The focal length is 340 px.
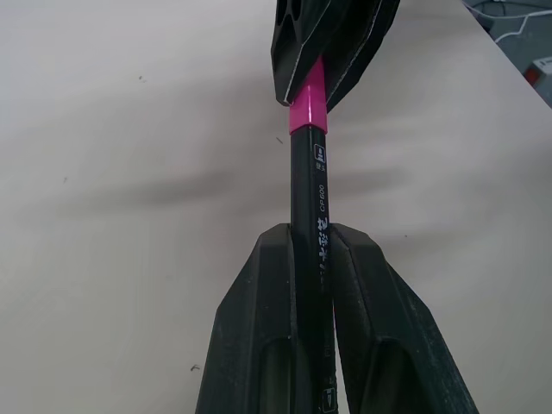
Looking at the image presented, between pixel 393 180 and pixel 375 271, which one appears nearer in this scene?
pixel 375 271

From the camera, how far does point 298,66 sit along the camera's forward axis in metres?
0.099

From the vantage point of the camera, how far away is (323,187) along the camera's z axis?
0.322 feet

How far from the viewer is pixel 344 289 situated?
2.92 inches

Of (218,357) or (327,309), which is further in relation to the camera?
(327,309)

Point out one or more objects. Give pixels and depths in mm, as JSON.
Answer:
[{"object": "marker", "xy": [312, 185], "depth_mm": 96}]

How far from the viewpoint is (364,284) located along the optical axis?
2.62 inches

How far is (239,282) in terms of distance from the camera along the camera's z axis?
0.074 meters

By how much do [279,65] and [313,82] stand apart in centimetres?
1.7

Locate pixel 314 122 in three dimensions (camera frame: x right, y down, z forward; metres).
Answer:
(0.012, -0.026, 0.104)

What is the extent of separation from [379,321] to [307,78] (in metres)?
0.074

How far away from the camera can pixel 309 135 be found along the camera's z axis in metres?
0.102

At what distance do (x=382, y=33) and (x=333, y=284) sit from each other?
7.7 centimetres

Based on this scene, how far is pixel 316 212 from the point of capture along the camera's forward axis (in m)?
0.094

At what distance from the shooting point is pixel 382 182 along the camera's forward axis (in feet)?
0.623

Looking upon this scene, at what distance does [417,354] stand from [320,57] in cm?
8.7

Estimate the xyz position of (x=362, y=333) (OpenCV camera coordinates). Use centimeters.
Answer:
(1.6, 2.3, 6.1)
